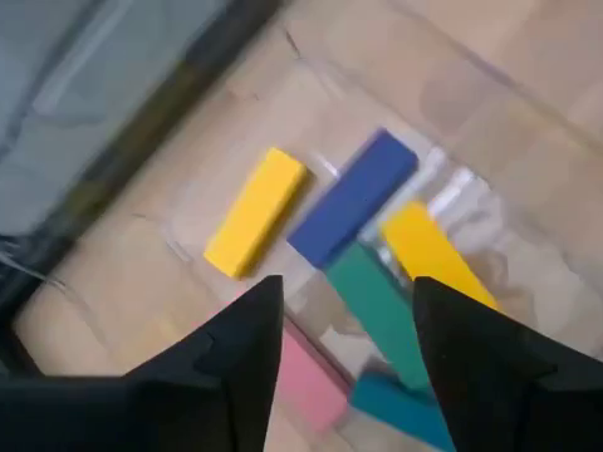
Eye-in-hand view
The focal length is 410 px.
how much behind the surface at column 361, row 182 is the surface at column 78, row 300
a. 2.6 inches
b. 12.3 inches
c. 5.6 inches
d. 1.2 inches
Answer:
a. 2.6 inches
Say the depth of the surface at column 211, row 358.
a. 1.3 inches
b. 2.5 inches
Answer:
b. 2.5 inches
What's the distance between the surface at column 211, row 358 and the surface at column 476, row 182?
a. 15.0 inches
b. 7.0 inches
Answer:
b. 7.0 inches
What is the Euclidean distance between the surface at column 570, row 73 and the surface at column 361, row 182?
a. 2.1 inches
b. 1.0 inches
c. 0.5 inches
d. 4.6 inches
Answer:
d. 4.6 inches
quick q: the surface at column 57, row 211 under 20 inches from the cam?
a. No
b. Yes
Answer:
b. Yes
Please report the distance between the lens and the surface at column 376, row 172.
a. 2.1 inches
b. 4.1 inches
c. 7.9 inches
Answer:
c. 7.9 inches
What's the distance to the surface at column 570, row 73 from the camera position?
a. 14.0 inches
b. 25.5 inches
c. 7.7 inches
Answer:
c. 7.7 inches
